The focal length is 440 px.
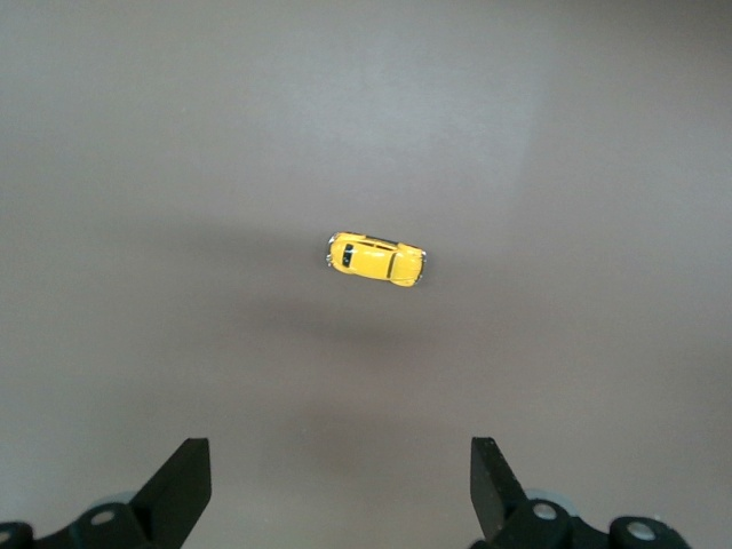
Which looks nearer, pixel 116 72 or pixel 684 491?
pixel 116 72

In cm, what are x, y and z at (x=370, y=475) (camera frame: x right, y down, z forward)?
(0.1, 27.0, 61.0)

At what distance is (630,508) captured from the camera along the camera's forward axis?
0.62 metres

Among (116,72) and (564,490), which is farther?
(564,490)

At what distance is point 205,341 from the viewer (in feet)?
1.84

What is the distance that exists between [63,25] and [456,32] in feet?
1.38

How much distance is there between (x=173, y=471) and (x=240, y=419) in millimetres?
492

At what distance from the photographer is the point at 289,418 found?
588 millimetres

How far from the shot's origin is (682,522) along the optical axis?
631mm

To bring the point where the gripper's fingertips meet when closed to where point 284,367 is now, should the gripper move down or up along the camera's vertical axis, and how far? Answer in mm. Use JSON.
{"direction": "down", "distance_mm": 51}

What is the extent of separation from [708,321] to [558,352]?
7.61 inches

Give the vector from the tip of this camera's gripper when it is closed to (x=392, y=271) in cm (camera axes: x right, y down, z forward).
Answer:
(3.8, -7.1, 35.5)

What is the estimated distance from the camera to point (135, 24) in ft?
1.55

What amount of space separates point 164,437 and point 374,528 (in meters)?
0.32

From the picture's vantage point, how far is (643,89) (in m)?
0.49

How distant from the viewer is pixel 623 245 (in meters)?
0.53

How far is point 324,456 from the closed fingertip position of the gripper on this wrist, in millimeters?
476

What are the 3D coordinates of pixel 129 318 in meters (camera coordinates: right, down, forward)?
(-0.300, 0.049, 0.552)

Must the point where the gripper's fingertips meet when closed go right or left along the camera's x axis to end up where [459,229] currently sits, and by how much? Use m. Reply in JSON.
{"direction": "right", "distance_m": 0.117}

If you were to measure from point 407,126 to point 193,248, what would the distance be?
29.0cm

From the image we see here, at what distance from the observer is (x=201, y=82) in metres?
0.49

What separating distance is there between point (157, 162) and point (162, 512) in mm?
474

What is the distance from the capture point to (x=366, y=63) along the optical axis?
483 mm

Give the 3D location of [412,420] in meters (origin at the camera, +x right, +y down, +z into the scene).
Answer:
(0.057, 0.188, 0.591)
